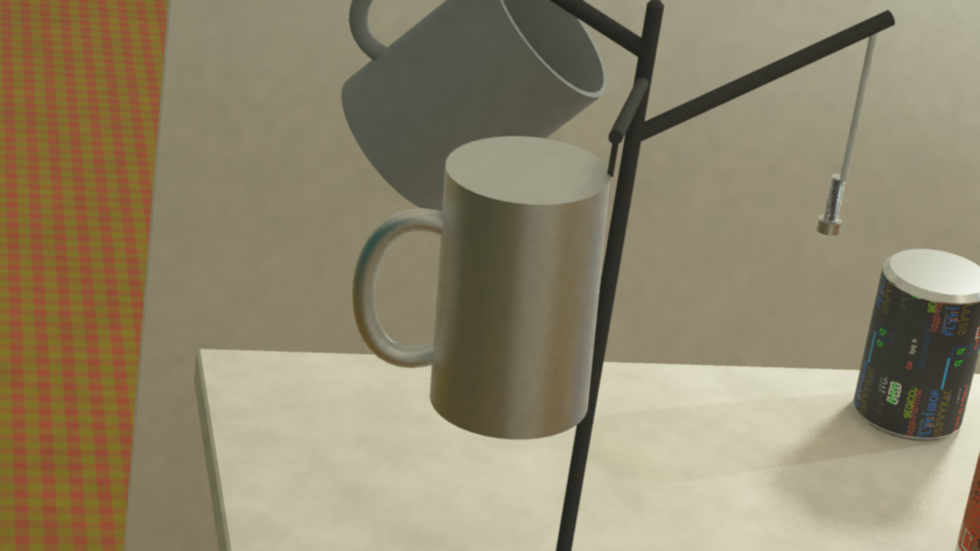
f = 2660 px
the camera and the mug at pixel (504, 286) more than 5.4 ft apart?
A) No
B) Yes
A

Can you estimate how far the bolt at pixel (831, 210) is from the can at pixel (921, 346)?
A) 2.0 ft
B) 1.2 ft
B

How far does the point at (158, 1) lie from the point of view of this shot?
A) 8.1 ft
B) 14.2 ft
B

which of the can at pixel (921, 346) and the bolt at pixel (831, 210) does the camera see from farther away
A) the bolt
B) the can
B

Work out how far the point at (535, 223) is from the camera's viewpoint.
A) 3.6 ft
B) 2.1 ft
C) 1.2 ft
A

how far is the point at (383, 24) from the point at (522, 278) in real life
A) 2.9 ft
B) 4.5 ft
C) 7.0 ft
A

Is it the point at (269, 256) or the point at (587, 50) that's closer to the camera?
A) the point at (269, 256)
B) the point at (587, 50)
B

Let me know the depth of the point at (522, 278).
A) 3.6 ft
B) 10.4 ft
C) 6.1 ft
A

